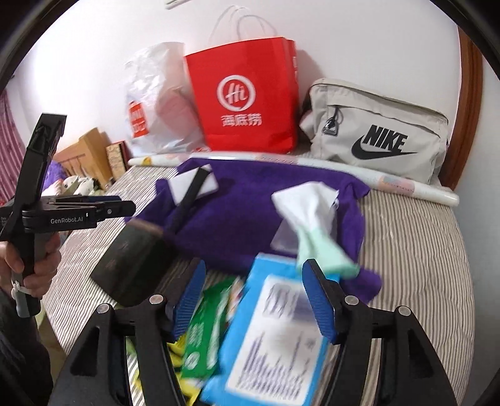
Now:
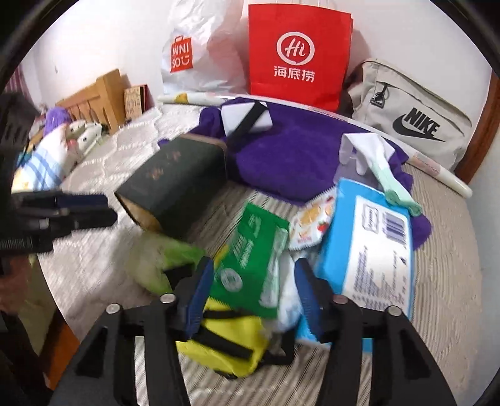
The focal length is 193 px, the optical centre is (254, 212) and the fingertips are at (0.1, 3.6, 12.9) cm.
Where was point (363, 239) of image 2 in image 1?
[260, 328]
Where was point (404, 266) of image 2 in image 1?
[309, 348]
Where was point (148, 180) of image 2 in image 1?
[108, 270]
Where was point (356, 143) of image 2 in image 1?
[284, 205]
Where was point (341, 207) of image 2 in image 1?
[247, 295]
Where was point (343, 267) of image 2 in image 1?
[234, 356]
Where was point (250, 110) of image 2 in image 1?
[193, 179]
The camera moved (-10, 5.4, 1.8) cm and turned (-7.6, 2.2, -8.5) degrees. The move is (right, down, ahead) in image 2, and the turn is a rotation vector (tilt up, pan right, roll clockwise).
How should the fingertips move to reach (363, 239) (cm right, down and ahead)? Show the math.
Same point in image 1: (260, 328)
Lens distortion: too large to triangulate
Depth ≈ 13.7 cm
Right of the camera ≈ 8.8 cm
Down from the camera ≈ 2.2 cm
From the fingertips = (right, down, depth) − fingertips = (8.8, 2.2, 13.7) − (0.1, 3.6, 12.9) = (8.7, -1.4, 0.8) cm
Between the fingers? no
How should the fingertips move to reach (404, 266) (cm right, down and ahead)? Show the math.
Same point in image 1: (309, 348)
Lens distortion: too large to triangulate
Depth ≈ 12.0 cm
Right of the camera ≈ 12.6 cm
Down from the camera ≈ 4.5 cm
From the fingertips = (right, down, depth) − fingertips = (12.6, 4.5, 12.0) − (0.1, 3.6, 12.9) = (12.5, 0.9, -0.9) cm
Between the fingers? no
